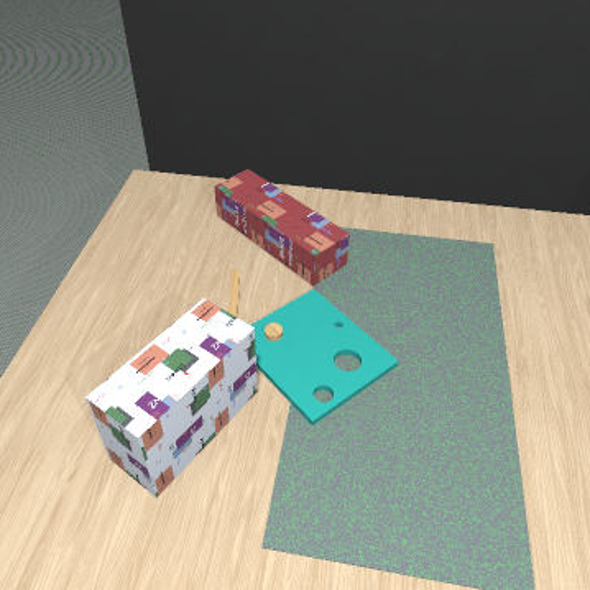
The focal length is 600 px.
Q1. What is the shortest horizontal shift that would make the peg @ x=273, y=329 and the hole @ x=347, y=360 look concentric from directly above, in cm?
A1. approx. 11 centimeters

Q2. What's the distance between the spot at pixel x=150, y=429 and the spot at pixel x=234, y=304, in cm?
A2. approx. 33 centimeters

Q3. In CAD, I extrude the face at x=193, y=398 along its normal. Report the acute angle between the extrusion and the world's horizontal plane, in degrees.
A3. approx. 1 degree

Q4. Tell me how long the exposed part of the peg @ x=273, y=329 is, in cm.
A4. approx. 1 centimeter

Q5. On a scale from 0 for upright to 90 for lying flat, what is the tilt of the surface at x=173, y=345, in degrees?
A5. approx. 90 degrees

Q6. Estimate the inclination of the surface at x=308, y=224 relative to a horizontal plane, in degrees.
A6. approx. 0 degrees

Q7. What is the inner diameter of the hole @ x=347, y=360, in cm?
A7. approx. 4 centimeters

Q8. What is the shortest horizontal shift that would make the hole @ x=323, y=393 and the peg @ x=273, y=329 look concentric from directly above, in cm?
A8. approx. 12 centimeters

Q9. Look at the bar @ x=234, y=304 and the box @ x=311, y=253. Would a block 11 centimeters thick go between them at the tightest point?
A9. no

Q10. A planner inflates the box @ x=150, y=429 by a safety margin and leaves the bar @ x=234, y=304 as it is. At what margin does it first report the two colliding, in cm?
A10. approx. 7 centimeters

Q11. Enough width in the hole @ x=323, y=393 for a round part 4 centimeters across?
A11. no

